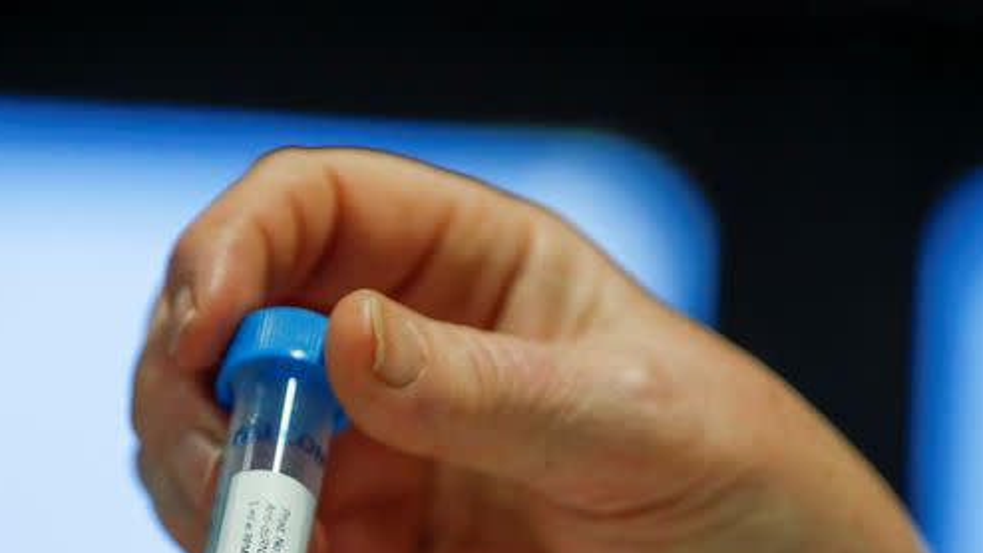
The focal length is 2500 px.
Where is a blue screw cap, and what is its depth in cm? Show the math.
Pixel: (279, 353)
Opposite edges: (229, 345), (325, 359)
Apparent span = √((325 − 229)² + (359 − 345)²) = 97 px
Physical span ≈ 1.9 cm
Distance = focal length × physical span ÷ apparent span = 2500 × 1.9 ÷ 97 = 49.0 cm
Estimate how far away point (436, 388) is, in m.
0.477
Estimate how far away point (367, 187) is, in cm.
54.1
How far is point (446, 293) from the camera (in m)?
0.558
